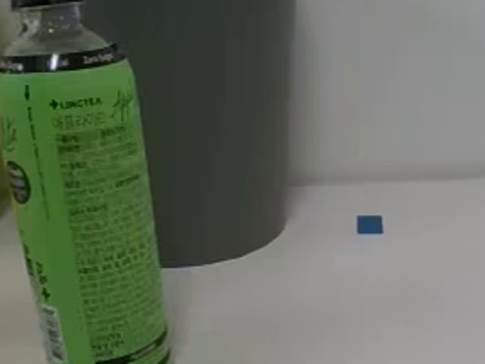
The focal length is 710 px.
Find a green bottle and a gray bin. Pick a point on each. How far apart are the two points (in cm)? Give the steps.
Green bottle: pixel (67, 116), depth ~ 29.1 cm
Gray bin: pixel (205, 15), depth ~ 42.1 cm
Offset in the image plane ~ 10.5 cm
Depth offset = 42.1 - 29.1 = 13.0 cm
Distance = sqrt(offset in the image plane**2 + depth offset**2) = sqrt(10.5**2 + 13.0**2) = 16.7 cm
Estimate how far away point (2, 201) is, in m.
0.66
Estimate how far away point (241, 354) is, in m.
0.39
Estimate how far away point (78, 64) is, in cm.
29.0
